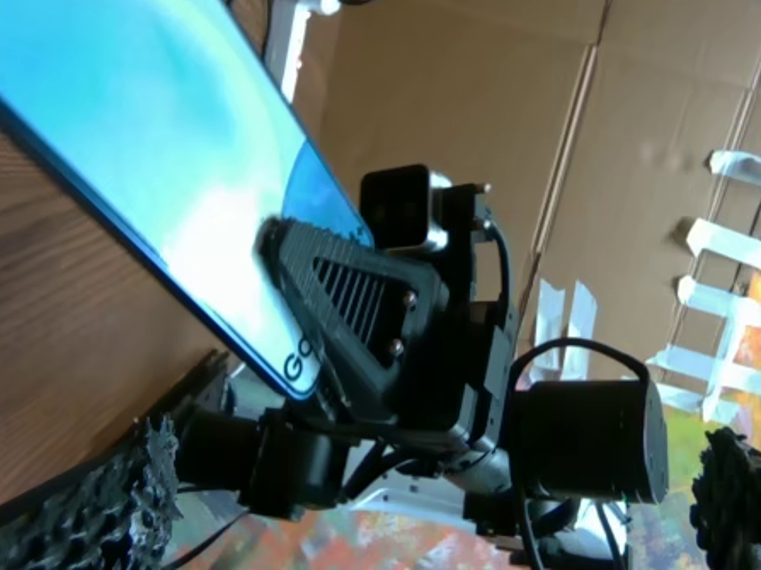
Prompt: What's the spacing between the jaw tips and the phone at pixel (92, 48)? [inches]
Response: 4.7 in

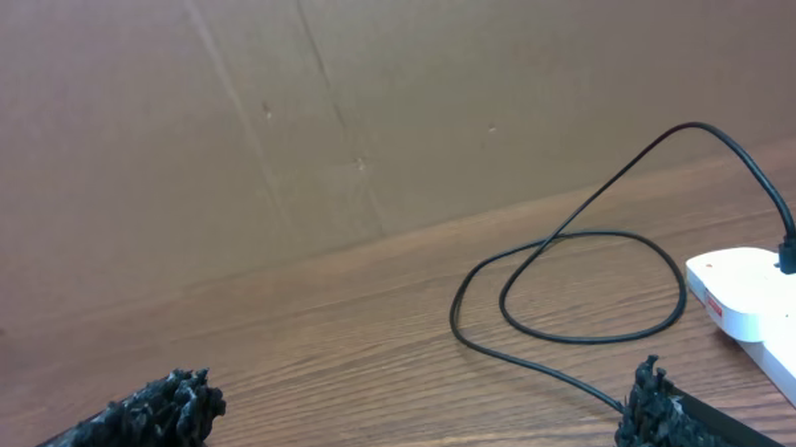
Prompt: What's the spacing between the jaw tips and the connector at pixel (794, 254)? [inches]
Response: 11.0 in

